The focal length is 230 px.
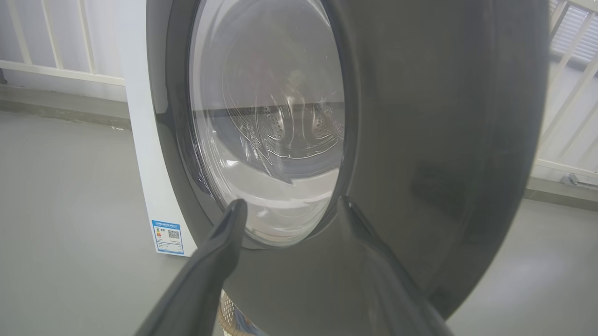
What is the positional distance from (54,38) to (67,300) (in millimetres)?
1391

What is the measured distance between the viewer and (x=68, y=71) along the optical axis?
3.860 ft

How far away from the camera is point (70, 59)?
3.764 ft

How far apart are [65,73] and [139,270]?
1349 mm

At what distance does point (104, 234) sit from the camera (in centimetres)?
64.2

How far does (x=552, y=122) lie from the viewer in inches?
49.79

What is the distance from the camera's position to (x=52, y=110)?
116.5 centimetres

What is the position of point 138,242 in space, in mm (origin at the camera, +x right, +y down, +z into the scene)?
(-464, 179, 641)

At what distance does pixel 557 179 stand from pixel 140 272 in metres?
2.312

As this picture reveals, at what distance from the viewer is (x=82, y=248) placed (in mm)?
589

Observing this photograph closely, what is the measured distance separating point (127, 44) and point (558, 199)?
7.205 ft

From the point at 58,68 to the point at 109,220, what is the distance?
1.138 metres

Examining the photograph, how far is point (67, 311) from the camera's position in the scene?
0.455 m

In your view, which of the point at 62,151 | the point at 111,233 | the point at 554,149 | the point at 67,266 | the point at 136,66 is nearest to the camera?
the point at 136,66

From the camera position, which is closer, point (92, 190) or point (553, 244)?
point (92, 190)

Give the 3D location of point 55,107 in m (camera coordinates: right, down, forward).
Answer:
(-1.328, -0.393, 1.166)

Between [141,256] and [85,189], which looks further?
[85,189]

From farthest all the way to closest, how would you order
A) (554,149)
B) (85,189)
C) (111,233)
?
(554,149)
(85,189)
(111,233)

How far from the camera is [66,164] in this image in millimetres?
889

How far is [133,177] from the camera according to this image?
2.935ft

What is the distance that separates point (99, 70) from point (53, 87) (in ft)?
1.261

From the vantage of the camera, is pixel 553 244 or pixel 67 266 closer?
pixel 67 266

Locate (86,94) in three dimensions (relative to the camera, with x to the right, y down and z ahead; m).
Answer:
(-1.293, -0.518, 1.322)
